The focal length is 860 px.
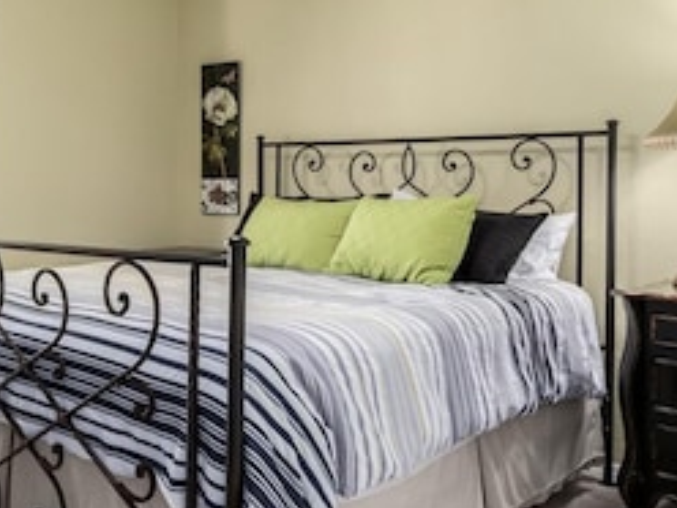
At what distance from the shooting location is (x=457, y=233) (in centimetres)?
328

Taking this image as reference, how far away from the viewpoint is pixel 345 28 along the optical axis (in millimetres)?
4311

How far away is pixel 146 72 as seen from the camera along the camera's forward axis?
493 centimetres

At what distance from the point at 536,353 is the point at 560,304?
26 cm

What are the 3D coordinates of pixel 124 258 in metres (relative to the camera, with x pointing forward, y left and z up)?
(2.01, 0.51, -0.01)

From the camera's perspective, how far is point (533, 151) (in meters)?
3.75

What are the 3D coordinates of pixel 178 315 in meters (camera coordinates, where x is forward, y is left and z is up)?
(2.41, 0.45, -0.17)

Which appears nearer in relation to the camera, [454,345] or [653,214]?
[454,345]

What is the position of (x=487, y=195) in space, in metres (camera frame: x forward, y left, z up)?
(3.92, -0.66, 0.28)

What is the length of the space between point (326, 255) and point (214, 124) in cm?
164

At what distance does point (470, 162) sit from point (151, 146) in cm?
204

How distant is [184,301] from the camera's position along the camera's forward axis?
2702mm

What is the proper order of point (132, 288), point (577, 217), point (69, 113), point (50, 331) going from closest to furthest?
point (50, 331)
point (132, 288)
point (577, 217)
point (69, 113)

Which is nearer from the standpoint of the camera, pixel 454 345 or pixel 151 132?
pixel 454 345

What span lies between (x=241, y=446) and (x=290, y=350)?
29 cm

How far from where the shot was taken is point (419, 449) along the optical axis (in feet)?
7.77

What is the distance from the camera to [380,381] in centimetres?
228

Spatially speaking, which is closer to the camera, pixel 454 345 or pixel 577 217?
pixel 454 345

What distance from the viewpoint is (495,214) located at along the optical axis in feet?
11.5

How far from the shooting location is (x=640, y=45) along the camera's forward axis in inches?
135

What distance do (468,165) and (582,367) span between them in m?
1.13

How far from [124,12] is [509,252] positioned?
275 cm

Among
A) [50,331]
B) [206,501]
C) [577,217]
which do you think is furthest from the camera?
[577,217]
